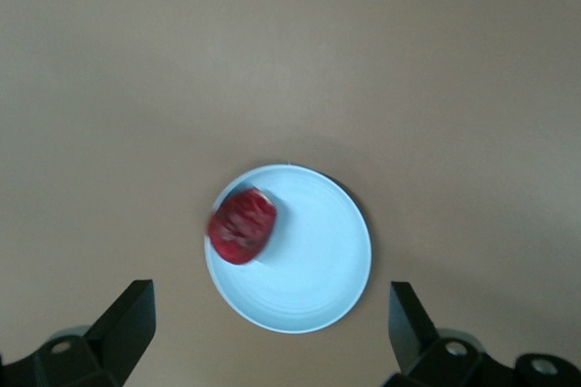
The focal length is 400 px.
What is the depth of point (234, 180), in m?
0.502
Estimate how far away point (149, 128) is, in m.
0.525
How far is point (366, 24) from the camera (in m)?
0.459
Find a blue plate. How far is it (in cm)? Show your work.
Pixel: (308, 277)
Endpoints: (269, 328), (308, 170)
Size in the image = √((308 − 269)² + (328 − 170)²) = 163 px
Physical size ≈ 19.8 cm
Depth = focal length × physical size / size in the image = 400 × 19.8 / 163 = 48.6 cm
